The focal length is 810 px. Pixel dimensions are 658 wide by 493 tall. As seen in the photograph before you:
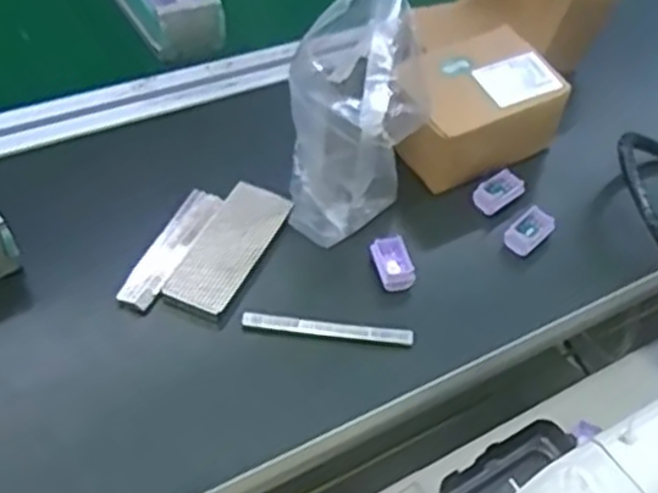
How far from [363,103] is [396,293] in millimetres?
130

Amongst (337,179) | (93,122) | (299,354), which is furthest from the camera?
(93,122)

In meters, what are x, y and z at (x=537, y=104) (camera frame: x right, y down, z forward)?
(0.154, -0.103, 0.594)

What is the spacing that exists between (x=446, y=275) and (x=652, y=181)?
0.20m

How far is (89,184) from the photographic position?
0.58 m

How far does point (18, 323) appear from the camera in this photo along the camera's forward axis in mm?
500

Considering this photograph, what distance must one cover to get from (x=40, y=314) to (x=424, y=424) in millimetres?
261

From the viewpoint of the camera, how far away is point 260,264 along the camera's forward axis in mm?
542

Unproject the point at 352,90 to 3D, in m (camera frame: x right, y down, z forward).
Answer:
(0.016, -0.093, 0.508)

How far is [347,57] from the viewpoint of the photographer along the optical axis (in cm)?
52.1

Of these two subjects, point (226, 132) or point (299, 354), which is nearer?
point (299, 354)

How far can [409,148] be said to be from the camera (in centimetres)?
57.6

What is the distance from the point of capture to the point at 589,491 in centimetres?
39.9

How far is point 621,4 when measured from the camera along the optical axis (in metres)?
0.91

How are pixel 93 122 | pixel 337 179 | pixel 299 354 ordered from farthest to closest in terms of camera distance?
pixel 93 122 > pixel 337 179 > pixel 299 354

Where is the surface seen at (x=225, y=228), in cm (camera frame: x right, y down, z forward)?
(-6.7, -1.0, 55.3)

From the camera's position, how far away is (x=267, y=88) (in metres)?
0.66

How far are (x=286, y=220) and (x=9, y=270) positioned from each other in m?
0.17

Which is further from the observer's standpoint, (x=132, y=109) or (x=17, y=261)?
(x=132, y=109)

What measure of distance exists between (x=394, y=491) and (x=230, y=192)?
0.24 m

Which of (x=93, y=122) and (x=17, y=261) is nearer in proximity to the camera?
(x=17, y=261)

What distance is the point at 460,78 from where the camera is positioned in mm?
616

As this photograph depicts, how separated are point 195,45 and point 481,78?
24.6cm
